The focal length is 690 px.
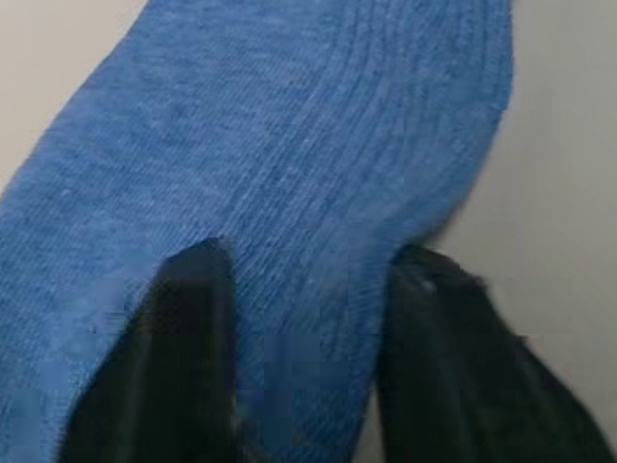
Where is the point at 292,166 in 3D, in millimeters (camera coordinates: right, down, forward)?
(-2, -10, 106)

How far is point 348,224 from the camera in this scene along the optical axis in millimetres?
100

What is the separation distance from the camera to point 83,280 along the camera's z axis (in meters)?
0.106

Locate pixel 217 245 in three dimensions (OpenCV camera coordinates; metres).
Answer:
(-0.013, 0.002, 0.099)

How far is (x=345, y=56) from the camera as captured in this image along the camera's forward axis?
11.3 cm

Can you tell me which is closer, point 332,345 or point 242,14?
point 332,345

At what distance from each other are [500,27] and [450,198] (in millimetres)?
33

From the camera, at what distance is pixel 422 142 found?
106 millimetres

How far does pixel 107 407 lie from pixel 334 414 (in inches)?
1.25

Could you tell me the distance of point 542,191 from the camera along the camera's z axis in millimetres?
111

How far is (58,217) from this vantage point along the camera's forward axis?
0.112 m

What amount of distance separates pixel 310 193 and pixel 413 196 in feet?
0.049

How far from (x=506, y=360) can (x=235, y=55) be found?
73mm

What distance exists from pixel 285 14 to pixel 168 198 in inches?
1.56

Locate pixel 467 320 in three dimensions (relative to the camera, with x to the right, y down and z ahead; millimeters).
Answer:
(17, 9, 76)

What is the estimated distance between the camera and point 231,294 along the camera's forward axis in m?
0.088

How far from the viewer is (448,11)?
0.116m

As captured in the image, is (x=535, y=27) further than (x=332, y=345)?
Yes

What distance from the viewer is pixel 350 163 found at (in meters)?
0.105
